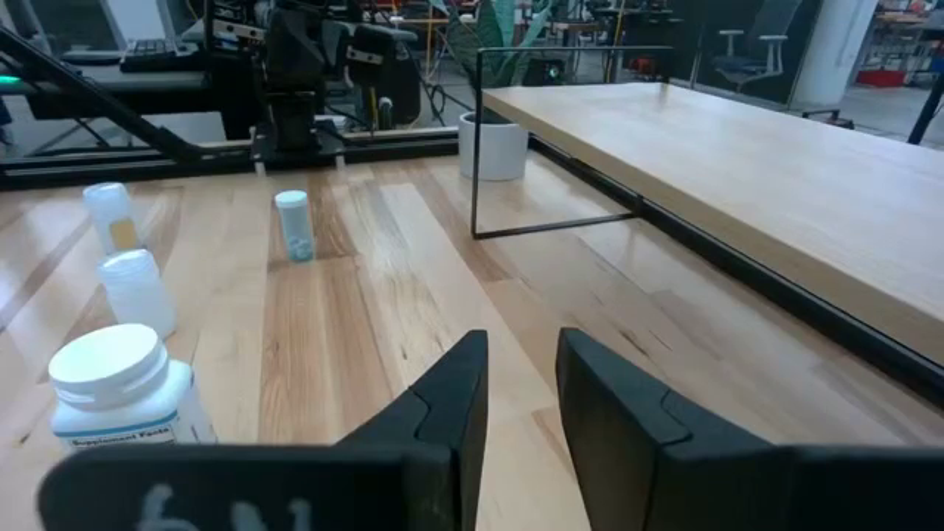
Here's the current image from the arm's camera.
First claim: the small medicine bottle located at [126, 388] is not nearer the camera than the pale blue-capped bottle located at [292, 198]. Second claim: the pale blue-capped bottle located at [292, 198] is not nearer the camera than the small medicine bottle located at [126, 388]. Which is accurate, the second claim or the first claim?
the second claim
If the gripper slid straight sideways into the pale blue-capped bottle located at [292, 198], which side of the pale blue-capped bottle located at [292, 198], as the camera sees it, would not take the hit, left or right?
left
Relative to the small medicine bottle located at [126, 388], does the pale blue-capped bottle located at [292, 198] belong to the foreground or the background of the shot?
the background
